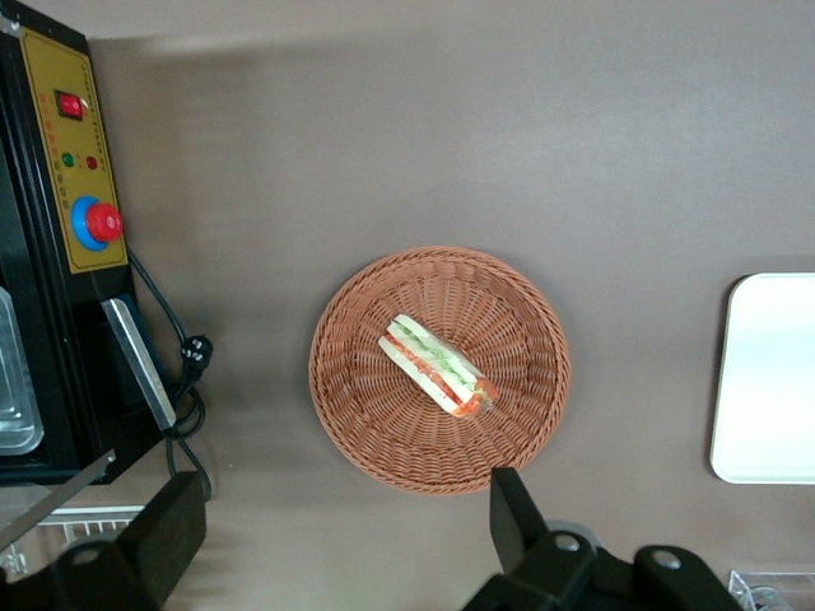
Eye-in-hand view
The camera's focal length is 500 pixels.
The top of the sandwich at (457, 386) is 12.6 cm above the tabletop.
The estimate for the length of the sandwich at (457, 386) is 14.4 cm.
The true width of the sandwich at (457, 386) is 5.3 cm.
